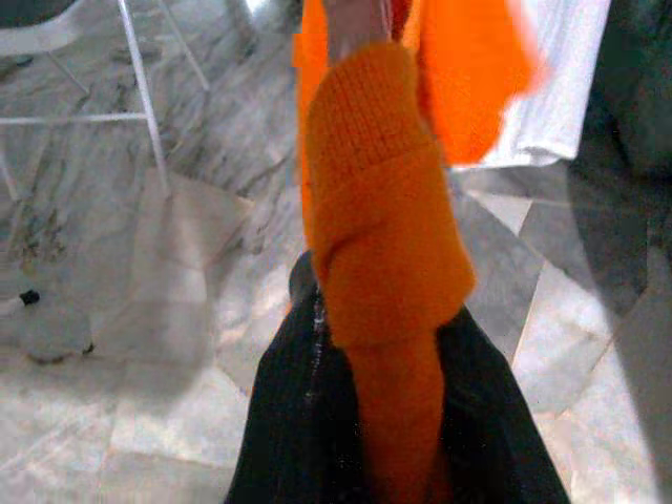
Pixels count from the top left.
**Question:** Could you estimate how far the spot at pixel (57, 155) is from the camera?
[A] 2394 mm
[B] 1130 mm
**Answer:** [B] 1130 mm

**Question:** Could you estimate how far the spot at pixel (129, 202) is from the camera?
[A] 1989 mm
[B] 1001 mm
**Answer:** [B] 1001 mm

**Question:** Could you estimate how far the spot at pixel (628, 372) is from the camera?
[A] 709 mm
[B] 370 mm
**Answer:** [A] 709 mm

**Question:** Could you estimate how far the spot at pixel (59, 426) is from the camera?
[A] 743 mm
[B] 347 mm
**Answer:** [A] 743 mm

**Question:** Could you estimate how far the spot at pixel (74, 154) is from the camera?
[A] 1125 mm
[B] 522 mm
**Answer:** [A] 1125 mm

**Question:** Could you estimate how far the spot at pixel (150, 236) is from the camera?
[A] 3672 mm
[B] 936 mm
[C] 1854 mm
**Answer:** [B] 936 mm

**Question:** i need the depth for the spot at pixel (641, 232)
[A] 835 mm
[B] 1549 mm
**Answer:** [A] 835 mm

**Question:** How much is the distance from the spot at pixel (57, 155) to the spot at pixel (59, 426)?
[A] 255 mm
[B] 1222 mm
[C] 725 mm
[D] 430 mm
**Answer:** [C] 725 mm

